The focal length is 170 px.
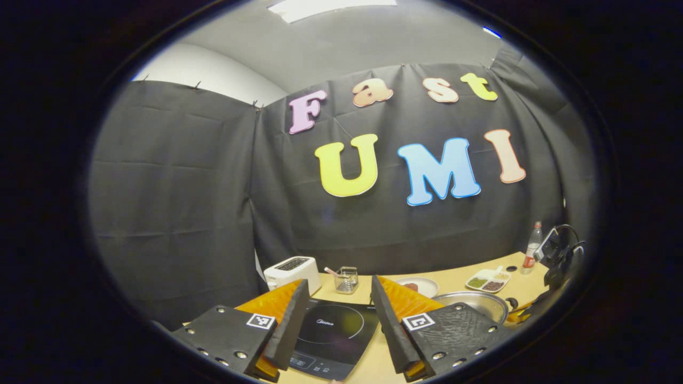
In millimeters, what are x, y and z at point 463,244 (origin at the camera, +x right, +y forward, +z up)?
(573, 636, -260)

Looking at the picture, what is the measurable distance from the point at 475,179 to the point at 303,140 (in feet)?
3.156

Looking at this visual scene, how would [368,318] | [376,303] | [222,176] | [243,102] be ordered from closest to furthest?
[376,303], [368,318], [222,176], [243,102]

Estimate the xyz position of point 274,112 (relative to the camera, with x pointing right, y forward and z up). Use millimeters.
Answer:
(-530, 1100, 736)

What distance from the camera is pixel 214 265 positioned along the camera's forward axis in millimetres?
666

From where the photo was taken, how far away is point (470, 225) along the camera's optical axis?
62.7 centimetres

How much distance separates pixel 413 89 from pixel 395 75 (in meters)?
0.190

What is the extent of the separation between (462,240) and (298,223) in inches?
34.59

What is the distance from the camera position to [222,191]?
2.787 feet

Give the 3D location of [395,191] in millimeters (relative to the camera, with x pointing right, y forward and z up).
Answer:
(244, 773, 28)

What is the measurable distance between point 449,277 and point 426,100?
0.994 meters

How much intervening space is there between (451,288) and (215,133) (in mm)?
1588

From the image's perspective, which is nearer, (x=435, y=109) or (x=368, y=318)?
(x=368, y=318)

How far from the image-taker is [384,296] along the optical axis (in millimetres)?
105

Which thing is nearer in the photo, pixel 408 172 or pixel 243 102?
pixel 408 172

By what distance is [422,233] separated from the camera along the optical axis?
0.722 meters

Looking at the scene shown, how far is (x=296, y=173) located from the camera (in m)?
0.948

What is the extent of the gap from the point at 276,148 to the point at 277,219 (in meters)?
0.526

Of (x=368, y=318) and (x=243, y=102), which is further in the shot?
(x=243, y=102)

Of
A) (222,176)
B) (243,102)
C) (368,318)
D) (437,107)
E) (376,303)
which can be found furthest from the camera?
(243,102)

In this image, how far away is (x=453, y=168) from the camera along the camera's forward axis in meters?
0.669

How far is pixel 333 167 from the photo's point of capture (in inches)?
34.18

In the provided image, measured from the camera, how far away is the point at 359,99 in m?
0.859
